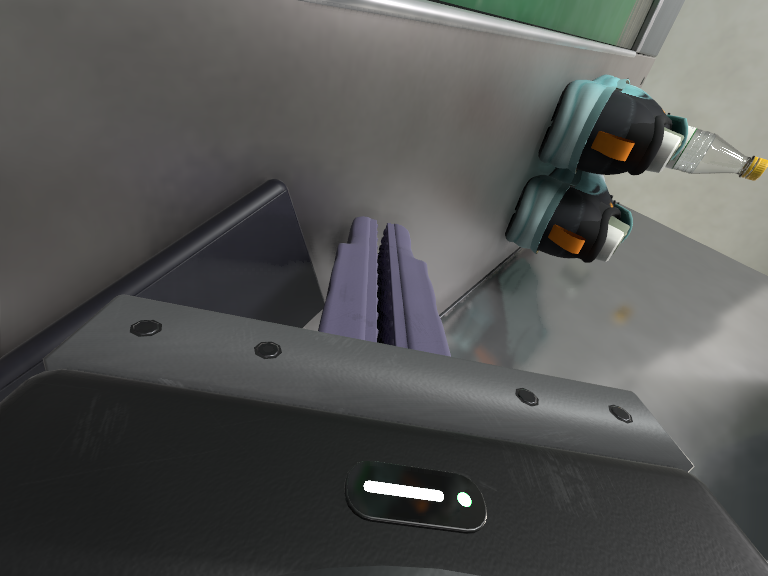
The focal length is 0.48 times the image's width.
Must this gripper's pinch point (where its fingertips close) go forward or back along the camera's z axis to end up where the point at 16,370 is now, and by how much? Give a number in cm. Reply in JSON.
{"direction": "back", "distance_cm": 9.4}

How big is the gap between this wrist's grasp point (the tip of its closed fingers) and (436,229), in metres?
0.094

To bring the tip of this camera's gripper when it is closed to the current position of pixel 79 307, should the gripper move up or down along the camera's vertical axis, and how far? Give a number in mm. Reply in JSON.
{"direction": "down", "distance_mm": 27}

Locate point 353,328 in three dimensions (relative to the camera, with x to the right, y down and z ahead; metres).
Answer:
(-0.008, 0.010, 0.097)

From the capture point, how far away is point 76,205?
91 mm

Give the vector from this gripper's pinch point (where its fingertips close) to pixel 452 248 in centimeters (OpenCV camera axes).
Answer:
(6.0, -1.1, 12.6)

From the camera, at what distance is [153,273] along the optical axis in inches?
4.19

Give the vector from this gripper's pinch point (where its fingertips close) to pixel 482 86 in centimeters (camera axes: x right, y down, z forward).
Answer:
(6.1, -9.6, 3.6)

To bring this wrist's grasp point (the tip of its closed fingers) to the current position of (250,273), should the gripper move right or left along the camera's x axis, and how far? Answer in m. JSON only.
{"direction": "left", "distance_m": 0.043}

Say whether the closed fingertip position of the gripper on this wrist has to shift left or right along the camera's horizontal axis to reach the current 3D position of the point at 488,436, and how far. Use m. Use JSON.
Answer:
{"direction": "right", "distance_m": 0.022}

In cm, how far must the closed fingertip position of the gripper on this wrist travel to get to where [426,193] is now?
6.4

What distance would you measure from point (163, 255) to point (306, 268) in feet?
0.188

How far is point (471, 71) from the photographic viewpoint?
20.3cm

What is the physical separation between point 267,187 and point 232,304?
0.140 feet

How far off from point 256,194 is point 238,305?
0.132 feet

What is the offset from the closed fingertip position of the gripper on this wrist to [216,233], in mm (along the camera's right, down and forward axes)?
(-48, 5, -69)

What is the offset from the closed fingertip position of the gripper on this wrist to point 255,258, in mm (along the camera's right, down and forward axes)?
(-41, 11, -53)

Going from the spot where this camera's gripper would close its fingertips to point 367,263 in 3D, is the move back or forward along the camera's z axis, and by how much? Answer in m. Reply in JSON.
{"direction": "back", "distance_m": 0.051}

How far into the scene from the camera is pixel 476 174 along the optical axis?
0.905 ft

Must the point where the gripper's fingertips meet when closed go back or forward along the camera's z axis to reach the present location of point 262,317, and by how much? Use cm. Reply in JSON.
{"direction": "back", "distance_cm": 3.5}
